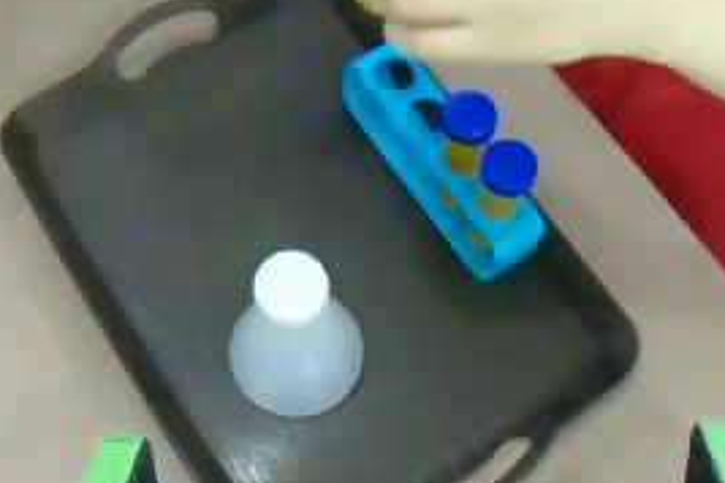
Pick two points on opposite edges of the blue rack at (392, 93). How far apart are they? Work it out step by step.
True span ~ 17.2 cm
Edge pixels: (360, 58), (520, 259)
Apparent span = sqrt((520 - 360)**2 + (259 - 58)**2) = 257 px
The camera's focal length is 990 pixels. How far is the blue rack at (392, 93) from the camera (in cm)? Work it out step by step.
Depth = focal length * true span / apparent span = 990 * 17.2 / 257 = 66.3 cm
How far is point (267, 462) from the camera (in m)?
0.593
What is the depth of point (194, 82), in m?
0.708
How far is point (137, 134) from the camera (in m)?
0.687
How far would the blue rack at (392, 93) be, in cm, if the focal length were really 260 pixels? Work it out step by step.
Depth = focal length * true span / apparent span = 260 * 17.2 / 257 = 17.4 cm
